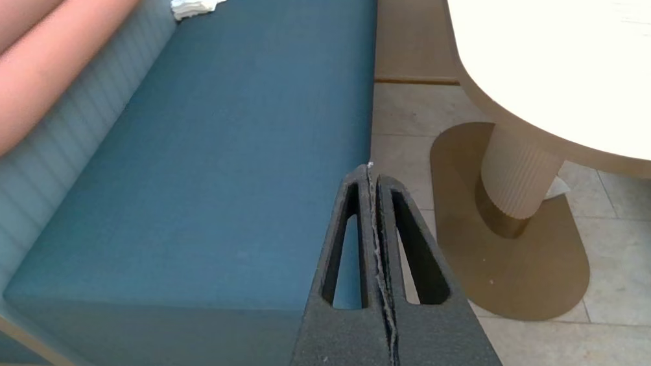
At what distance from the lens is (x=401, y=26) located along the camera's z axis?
158.1 centimetres

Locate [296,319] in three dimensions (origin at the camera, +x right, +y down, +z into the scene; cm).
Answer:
(-3.8, 18.5, 57.2)

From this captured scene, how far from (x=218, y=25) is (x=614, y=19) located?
0.887 metres

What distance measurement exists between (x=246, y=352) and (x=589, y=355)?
32.76 inches

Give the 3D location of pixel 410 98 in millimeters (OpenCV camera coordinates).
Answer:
(336, -328, 1672)

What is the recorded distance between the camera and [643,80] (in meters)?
0.395

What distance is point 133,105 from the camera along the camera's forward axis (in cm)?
88.6

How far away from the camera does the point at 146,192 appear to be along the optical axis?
712 millimetres

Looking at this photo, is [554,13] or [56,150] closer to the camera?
[554,13]

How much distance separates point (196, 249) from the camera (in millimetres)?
625

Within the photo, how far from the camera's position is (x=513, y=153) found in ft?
3.358

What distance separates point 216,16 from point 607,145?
1032mm

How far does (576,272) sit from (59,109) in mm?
1234

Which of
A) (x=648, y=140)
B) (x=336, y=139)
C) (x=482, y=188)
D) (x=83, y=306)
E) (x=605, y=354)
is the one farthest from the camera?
(x=482, y=188)

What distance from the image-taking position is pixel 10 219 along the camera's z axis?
614mm

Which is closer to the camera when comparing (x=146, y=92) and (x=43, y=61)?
(x=43, y=61)

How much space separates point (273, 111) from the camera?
2.760 feet

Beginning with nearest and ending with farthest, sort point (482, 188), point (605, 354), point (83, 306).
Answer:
point (83, 306) < point (605, 354) < point (482, 188)

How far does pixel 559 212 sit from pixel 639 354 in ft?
1.364

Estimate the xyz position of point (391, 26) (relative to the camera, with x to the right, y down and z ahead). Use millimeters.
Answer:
(244, -575, 1581)

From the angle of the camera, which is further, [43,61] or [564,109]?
[43,61]

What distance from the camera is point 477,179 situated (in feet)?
4.353

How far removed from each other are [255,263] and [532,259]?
855 millimetres
